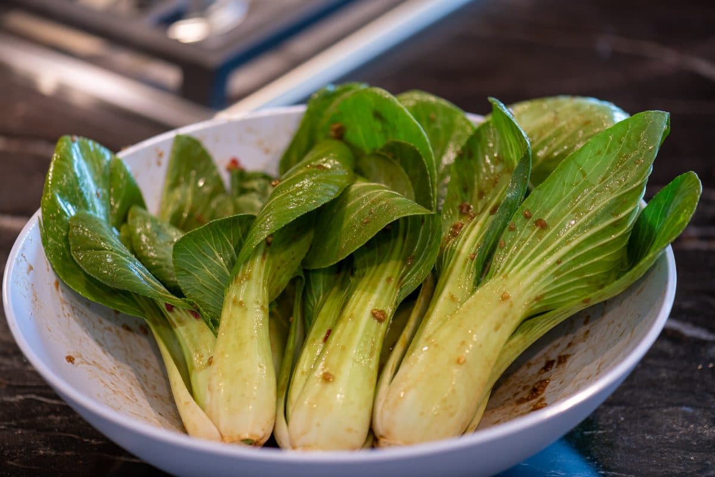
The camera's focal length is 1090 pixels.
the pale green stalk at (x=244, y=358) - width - 2.0 centimetres
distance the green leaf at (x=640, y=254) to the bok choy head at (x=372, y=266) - 9.9 centimetres
